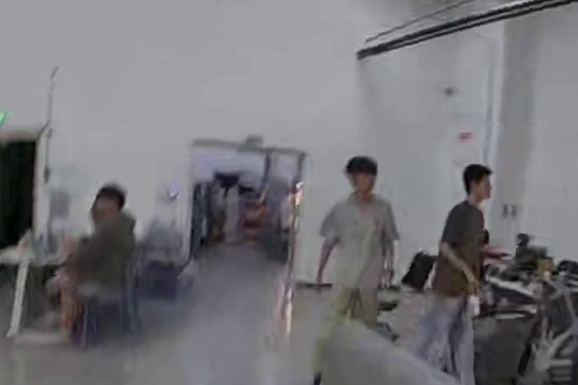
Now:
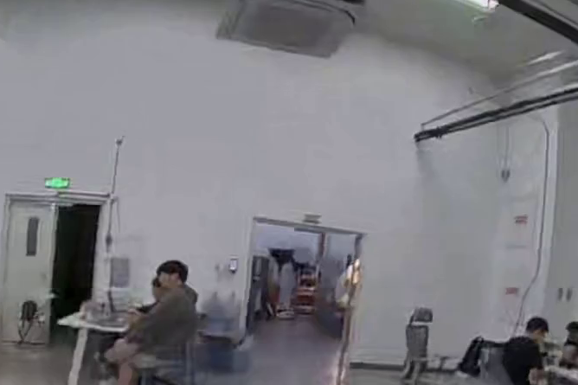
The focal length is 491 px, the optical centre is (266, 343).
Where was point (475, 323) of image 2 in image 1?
[420, 239]
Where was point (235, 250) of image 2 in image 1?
[176, 175]
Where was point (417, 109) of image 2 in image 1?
[357, 25]
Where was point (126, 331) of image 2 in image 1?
[66, 260]
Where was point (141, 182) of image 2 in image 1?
[77, 112]
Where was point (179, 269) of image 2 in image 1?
[116, 195]
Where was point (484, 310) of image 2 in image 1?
[429, 226]
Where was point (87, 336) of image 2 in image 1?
[28, 271]
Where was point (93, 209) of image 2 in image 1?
[30, 144]
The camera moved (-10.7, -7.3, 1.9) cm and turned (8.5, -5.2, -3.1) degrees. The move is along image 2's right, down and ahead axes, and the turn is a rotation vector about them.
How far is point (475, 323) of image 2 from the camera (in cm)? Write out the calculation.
Same point in image 1: (420, 239)
Lens distortion: too large to triangulate
Depth by eye: about 770.6 cm
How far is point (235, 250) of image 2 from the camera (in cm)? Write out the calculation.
Same point in image 1: (176, 175)
Lens distortion: too large to triangulate
Depth by eye: about 678.4 cm
